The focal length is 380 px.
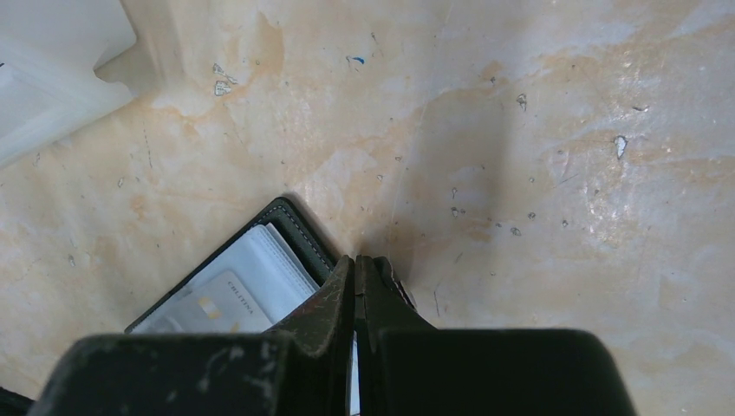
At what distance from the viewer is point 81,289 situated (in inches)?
9.44

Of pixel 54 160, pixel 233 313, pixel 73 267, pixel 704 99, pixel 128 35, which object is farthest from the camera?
pixel 73 267

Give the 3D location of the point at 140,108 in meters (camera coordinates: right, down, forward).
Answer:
(-0.101, -0.045, 0.166)

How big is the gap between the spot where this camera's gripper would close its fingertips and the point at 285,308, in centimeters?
4.3

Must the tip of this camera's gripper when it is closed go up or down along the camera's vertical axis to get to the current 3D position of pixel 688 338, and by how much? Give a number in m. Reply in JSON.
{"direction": "down", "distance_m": 0.021}

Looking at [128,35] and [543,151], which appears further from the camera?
[128,35]

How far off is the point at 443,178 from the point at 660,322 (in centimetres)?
8.5

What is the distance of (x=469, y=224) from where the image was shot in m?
0.132

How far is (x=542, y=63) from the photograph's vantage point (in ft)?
0.349

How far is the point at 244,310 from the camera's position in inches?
6.83

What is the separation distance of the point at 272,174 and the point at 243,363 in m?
0.128

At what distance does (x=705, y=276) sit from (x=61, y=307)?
350 mm

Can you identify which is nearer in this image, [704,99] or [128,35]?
[704,99]

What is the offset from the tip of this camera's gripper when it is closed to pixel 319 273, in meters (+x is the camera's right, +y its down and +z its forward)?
(-0.016, 0.006, 0.008)

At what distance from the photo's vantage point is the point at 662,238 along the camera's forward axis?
112 millimetres

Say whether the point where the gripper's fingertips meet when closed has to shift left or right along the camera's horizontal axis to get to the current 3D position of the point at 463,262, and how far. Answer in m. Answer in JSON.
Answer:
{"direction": "right", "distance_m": 0.039}

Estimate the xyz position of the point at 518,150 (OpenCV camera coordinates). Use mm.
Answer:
(47, -19, 117)

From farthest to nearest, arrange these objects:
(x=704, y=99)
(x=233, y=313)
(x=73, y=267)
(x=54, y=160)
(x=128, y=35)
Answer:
(x=73, y=267)
(x=54, y=160)
(x=233, y=313)
(x=128, y=35)
(x=704, y=99)

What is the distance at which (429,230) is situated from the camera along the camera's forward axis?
0.452ft

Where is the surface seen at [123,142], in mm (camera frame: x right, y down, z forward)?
(-117, -32, 177)

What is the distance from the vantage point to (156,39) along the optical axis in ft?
0.491

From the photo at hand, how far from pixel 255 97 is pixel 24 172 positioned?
173mm

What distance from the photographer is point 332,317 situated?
8.6 centimetres

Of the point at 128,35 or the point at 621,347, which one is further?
the point at 128,35

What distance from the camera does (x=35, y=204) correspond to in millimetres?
223

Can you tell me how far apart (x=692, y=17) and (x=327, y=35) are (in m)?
0.100

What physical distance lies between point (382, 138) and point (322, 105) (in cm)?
2.5
